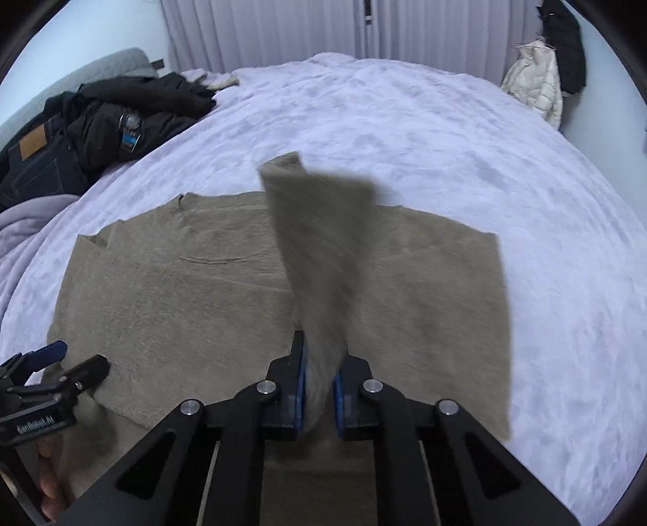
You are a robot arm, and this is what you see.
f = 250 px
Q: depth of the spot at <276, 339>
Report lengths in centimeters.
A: 15.1 centimeters
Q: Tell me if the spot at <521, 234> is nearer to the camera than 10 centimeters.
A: nope
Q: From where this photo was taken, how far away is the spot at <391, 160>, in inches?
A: 10.0 inches
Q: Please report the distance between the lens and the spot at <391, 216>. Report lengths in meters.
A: 0.197 meters
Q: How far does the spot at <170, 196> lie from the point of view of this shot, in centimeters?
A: 26.5 centimeters
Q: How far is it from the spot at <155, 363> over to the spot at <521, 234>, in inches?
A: 12.9 inches
